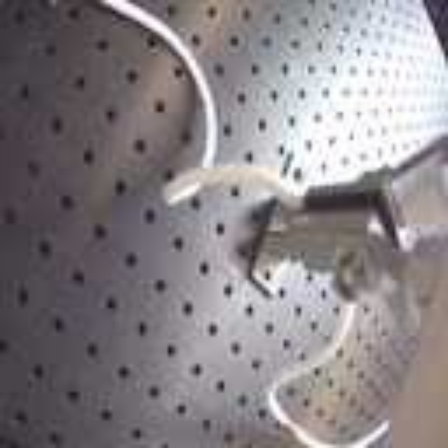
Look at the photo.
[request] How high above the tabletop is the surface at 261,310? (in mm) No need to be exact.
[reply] 0 mm
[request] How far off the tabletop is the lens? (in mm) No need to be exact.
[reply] 220 mm
